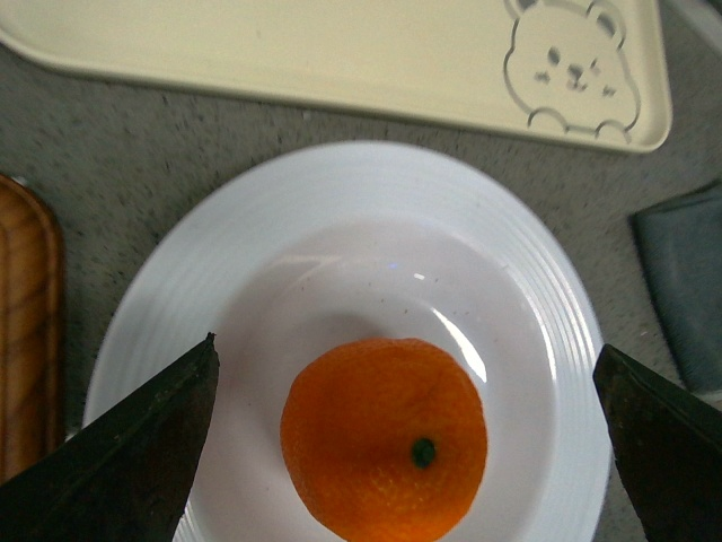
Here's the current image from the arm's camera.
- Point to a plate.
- x=542, y=294
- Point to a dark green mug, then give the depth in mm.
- Dark green mug not found.
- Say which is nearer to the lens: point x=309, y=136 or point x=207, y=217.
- Point x=207, y=217.
